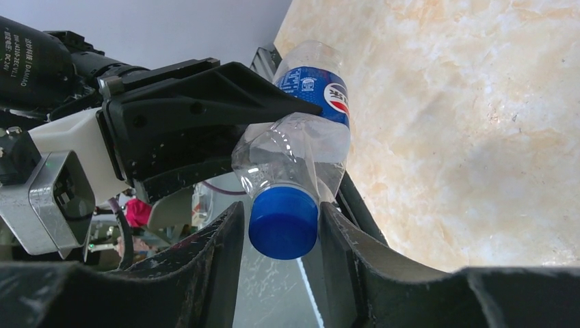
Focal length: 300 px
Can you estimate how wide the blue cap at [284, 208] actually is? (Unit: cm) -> About 2.9 cm, judging by the image.
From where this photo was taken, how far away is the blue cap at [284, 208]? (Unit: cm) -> It's 12.4 cm away.
